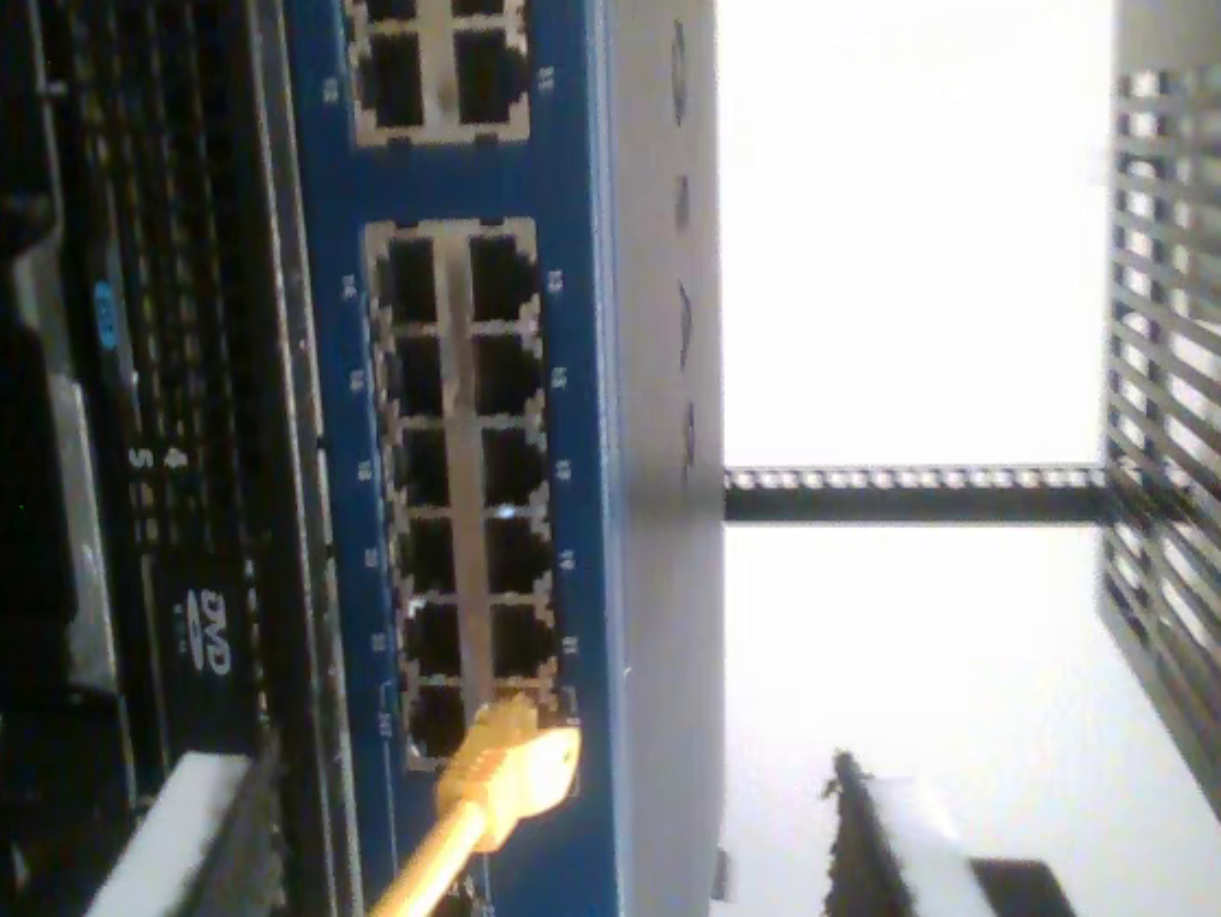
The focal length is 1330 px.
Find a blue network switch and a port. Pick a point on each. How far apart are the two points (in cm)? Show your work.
Blue network switch: pixel (508, 117), depth ≈ 18.9 cm
Port: pixel (521, 637), depth ≈ 21.0 cm
Gap in the image plane ≈ 7.6 cm
Depth gap = 21.0 − 18.9 = 2.1 cm
Total distance = √(gap in the image plane² + depth gap²) = √(7.6² + 2.1²) = 7.9 cm
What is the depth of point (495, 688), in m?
0.212
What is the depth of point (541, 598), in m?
0.207
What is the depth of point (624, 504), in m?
0.214
